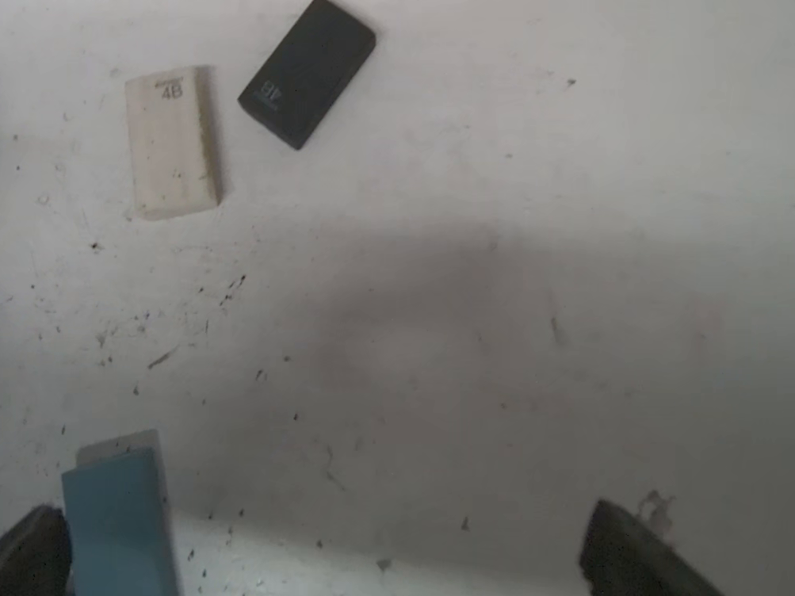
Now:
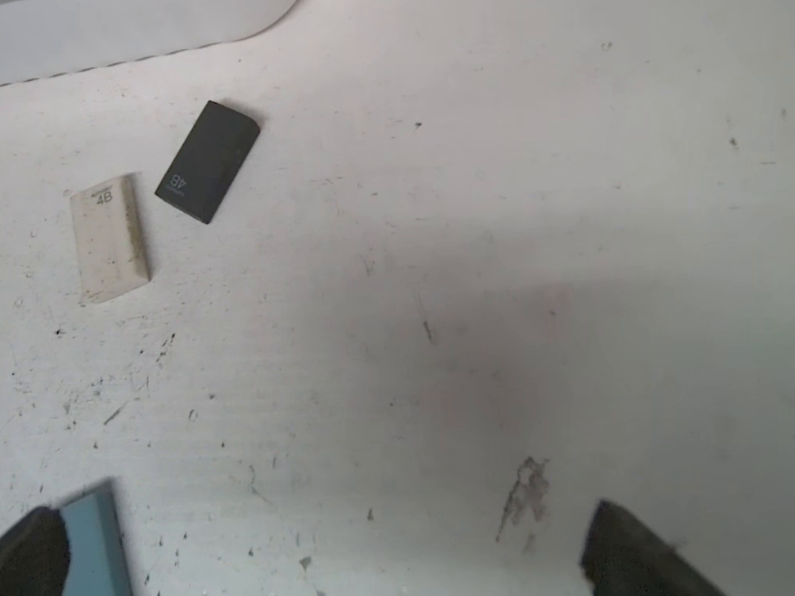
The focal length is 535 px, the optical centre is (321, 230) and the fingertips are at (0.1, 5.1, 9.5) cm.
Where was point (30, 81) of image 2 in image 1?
out of view
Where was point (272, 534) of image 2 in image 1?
[346, 527]
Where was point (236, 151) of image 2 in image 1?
[346, 67]
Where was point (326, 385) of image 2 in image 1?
[428, 370]
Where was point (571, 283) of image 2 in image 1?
[726, 305]
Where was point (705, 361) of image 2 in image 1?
out of view
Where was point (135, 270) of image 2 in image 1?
[206, 191]
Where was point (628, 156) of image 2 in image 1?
out of view
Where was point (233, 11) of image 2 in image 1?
out of view
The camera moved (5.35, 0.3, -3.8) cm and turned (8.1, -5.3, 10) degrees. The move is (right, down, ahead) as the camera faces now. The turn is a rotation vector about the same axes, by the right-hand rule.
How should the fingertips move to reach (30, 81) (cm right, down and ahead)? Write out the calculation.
In image 1: out of view, so can't triangulate
Estimated depth ≈ 26.9 cm
Right of the camera ≈ -14.7 cm
Down from the camera ≈ -7.0 cm
From the fingertips = (right, down, depth) − fingertips = (-14.7, -7.0, 26.9) − (0.1, 5.1, 9.5) = (-14.8, -12.1, 17.4) cm
Between the fingers? no
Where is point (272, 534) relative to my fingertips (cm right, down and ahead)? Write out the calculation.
In image 1: (346, 527)
Lens distortion: small
Without the rotation = (346, 527) rotated by (-8.1, 5.3, -10) degrees = (465, 625)
Shift in x = 465 − 272 = 193 px
Pixels from centre = 465 − 321 = 144 px
Depth = (focal length × move right − pixels from centre × move ahead) / shift = (535 × 5.35 − 144 × (-3.8)) / 193 = (2862.25 − (-547.2)) / 193 = 3409.45 / 193 = 17.7 cm
Right of the camera ≈ -1.6 cm
Down from the camera ≈ 9.4 cm
From the fingertips = (right, down, depth) − fingertips = (-1.6, 9.4, 17.7) − (0.1, 5.1, 9.5) = (-1.7, 4.3, 8.2) cm
Between the fingers? no
